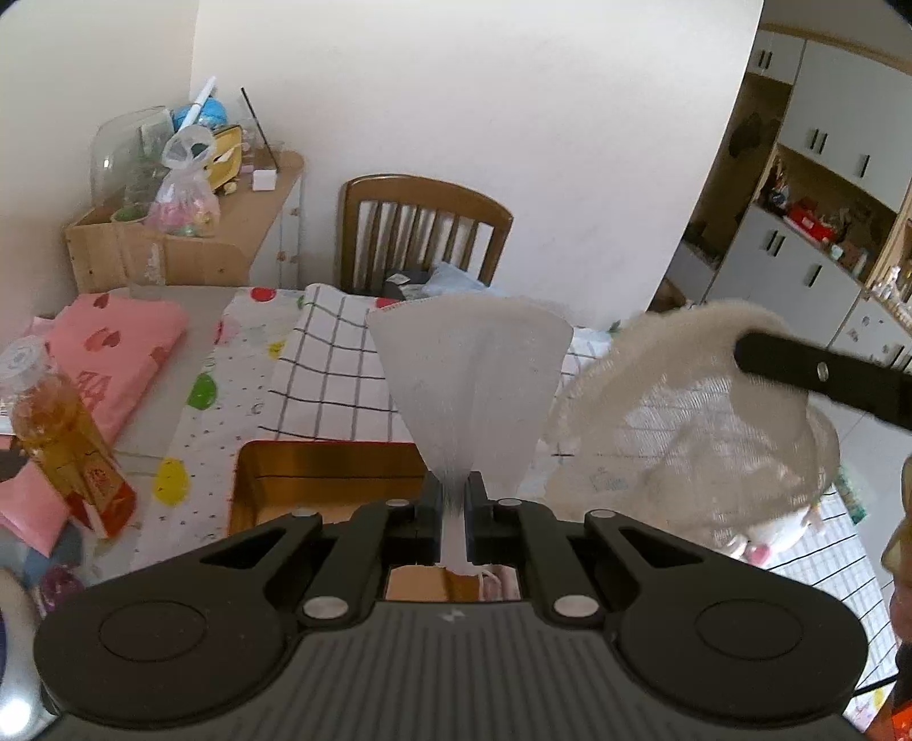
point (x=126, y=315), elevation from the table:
1 inch.
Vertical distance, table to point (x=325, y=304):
1 inch.
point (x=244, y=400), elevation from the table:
0 inches.
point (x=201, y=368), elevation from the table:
0 inches.
